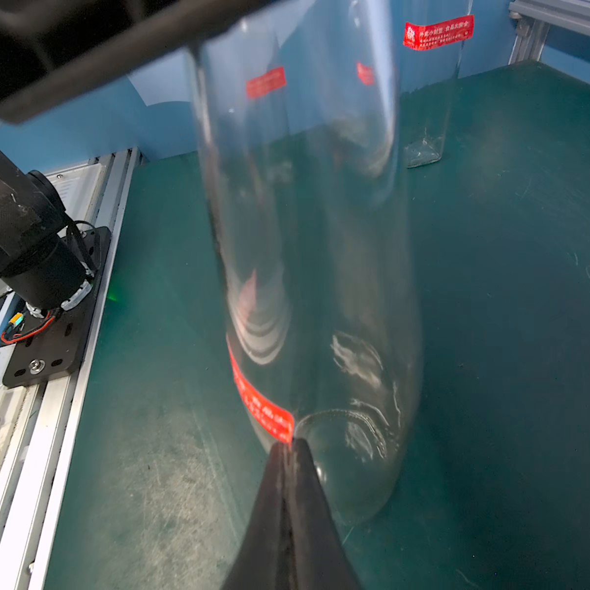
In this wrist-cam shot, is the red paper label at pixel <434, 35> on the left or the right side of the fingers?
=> right
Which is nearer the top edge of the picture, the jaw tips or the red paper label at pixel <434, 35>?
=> the red paper label at pixel <434, 35>
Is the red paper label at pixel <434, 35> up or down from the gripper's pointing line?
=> up
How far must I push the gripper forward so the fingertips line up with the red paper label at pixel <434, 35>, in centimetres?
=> about 33.9 centimetres
